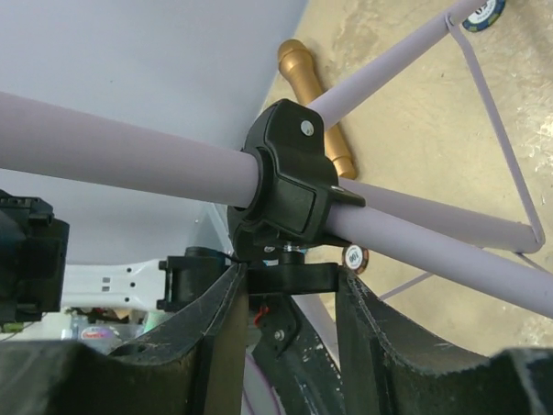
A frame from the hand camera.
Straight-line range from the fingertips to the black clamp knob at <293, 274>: 11 millimeters.
